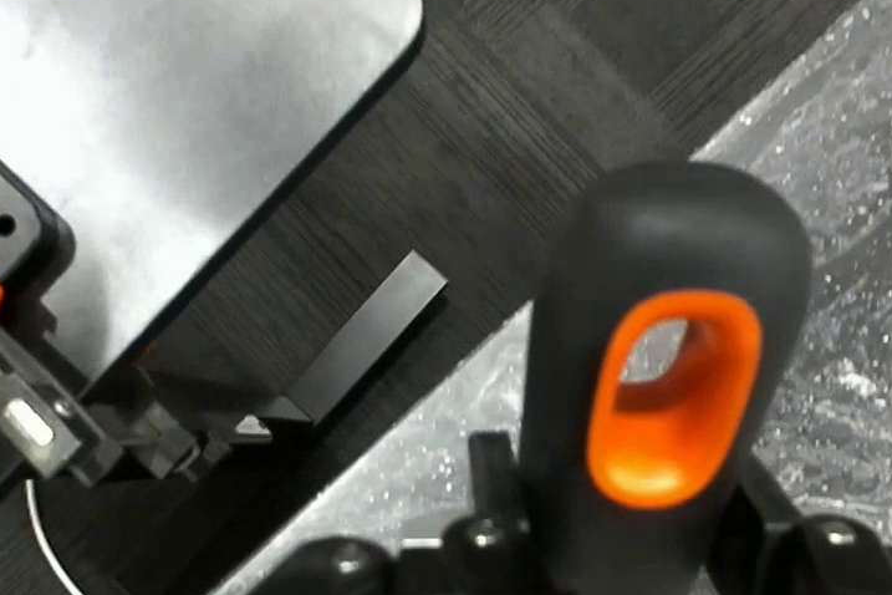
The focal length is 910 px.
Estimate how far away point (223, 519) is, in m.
1.402
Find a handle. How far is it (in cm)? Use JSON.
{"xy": [677, 223], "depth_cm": 11.2}
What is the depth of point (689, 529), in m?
0.144
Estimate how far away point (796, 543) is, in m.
0.130
